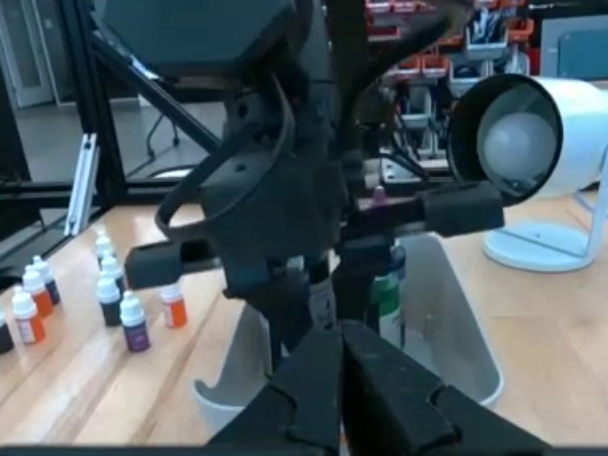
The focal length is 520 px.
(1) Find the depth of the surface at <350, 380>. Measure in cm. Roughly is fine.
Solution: 9
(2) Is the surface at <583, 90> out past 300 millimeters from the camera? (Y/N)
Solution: Y
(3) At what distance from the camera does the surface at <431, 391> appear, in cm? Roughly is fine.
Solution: 7
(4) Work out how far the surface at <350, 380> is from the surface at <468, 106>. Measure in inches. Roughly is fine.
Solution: 18
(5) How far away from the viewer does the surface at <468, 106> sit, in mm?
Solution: 485
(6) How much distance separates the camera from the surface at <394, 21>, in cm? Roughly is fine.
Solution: 210
